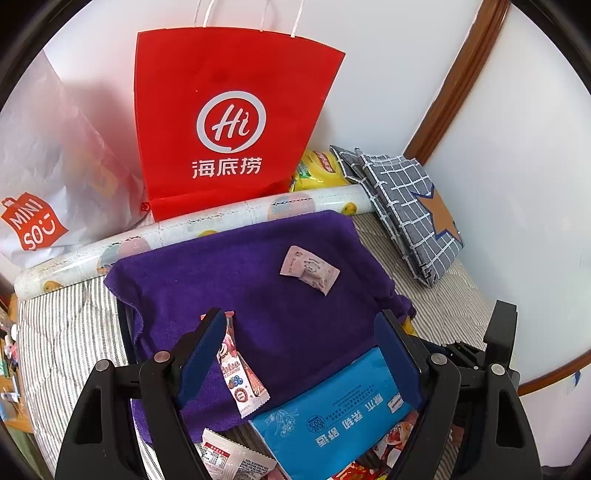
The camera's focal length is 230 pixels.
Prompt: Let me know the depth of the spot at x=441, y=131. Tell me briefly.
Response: Somewhere near 50 centimetres.

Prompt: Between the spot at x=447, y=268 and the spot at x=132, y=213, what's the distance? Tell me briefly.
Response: Roughly 57 centimetres.

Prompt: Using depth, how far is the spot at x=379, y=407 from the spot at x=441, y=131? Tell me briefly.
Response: Best guess: 69 centimetres.

